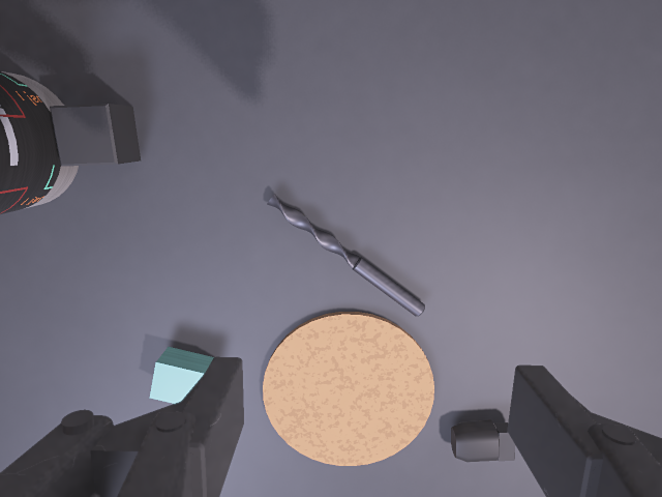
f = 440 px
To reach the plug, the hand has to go right.
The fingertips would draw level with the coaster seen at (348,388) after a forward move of 129 millimeters.
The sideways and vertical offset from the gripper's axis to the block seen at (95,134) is 112 millimeters left and 59 millimeters up.
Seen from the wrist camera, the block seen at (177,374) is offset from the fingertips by 91 millimeters left.
